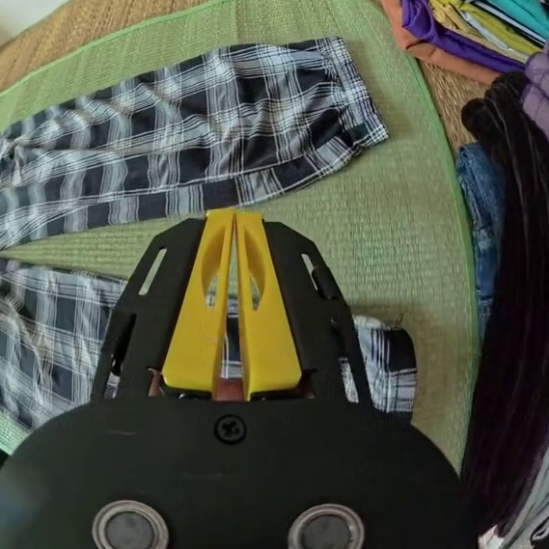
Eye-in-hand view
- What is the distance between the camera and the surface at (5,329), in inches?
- Its depth is about 8.5 inches.
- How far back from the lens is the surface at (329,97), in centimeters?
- 19.1 centimeters.
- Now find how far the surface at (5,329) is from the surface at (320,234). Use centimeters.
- ~36.1 centimeters
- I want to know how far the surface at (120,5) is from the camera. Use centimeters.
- 22.8 centimeters, roughly.
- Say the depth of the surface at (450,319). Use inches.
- I'd say 7.1 inches.
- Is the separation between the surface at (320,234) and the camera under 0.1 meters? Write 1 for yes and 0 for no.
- 0
